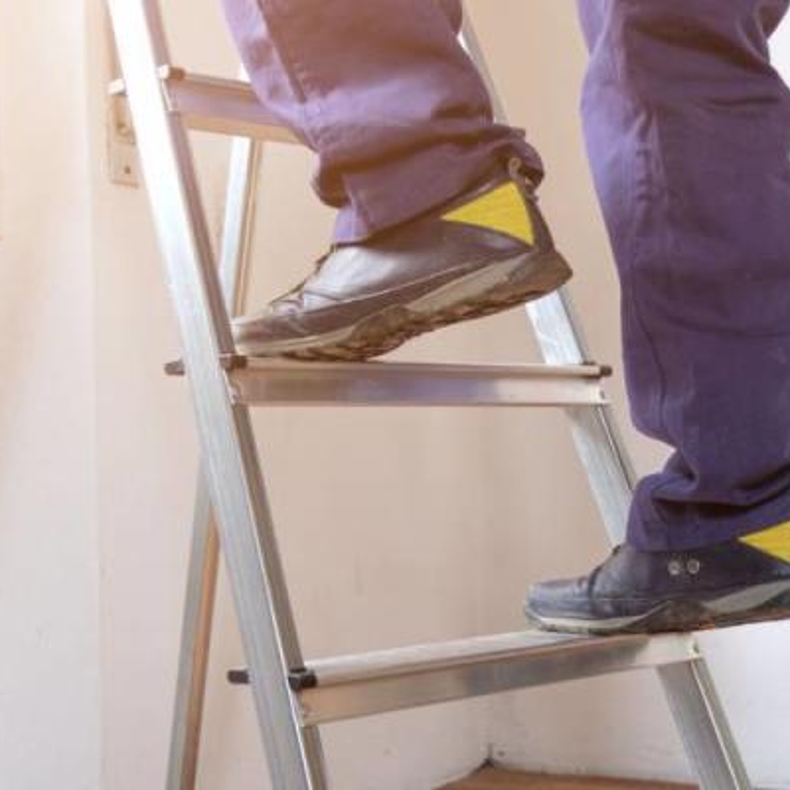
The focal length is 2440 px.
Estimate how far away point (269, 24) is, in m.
2.007
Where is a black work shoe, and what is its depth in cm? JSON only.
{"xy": [415, 277], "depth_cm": 200.3}
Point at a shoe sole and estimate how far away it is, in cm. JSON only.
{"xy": [429, 311], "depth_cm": 202.4}
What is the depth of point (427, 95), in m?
1.974
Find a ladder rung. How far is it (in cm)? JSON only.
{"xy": [473, 670], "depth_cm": 208.9}
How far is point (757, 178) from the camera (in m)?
1.980
